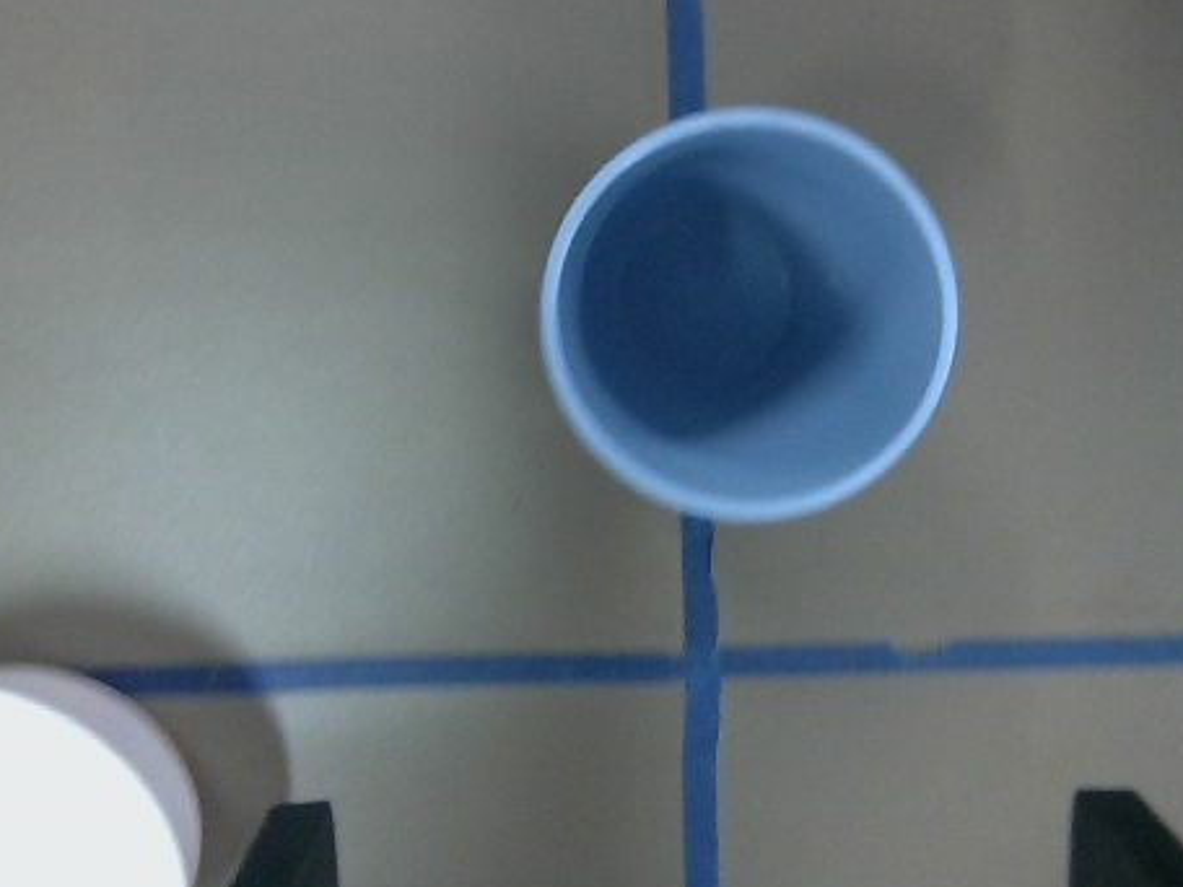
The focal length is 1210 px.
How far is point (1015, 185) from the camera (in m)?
0.329
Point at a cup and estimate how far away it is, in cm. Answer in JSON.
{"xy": [753, 281], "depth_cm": 33.3}
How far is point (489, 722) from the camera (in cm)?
35.9
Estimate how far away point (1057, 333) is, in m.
0.336
